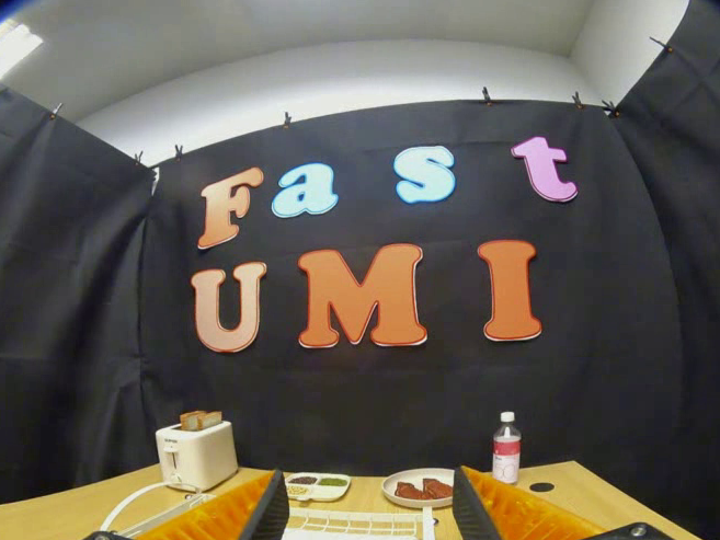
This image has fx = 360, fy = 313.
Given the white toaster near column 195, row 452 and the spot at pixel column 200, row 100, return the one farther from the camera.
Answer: the spot at pixel column 200, row 100
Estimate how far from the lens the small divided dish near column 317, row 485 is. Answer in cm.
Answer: 59.4 centimeters
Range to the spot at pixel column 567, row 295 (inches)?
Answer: 31.3 inches
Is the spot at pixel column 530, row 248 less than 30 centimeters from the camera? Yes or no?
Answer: no
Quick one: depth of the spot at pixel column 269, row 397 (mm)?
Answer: 879 millimeters
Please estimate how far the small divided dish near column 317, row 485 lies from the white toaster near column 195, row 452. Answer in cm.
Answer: 25.9 centimeters
